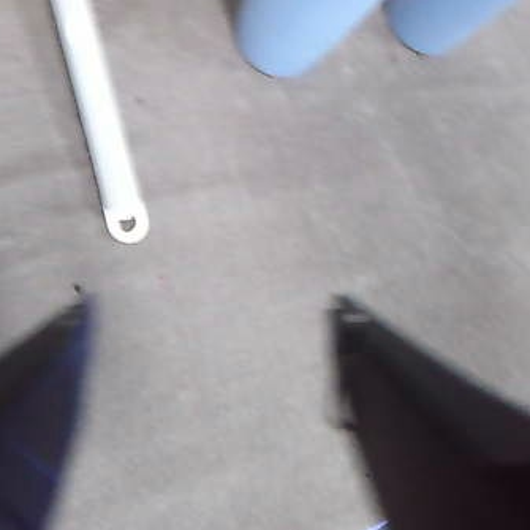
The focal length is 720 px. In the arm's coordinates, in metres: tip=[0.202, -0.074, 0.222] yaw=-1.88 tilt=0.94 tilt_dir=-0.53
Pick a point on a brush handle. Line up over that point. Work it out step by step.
Brush handle: pixel (125, 214)
Spot straight below the gripper: (69, 491)
Error right in the image ≈ 0.015 m
Error up in the image ≈ 0.133 m
Image right, in the arm's axes = (cos(yaw), sin(yaw)) = (cos(-1.88), sin(-1.88)) = (-0.304, -0.953)
Image up, in the arm's axes = (-sin(yaw), cos(yaw)) = (0.953, -0.304)
Move = error right × image right + error up × image up = 0.015 × (-0.304, -0.953) + 0.133 × (0.953, -0.304) = (0.122, -0.055) m
Target = tip + move = (0.202, -0.074) + (0.122, -0.055) = (0.324, -0.129) m
Distance to move = √(0.122² + (-0.055)²) = 0.134 m
Already lined up (within 0.02 m)? 0.134 ≥ 0.02, so no
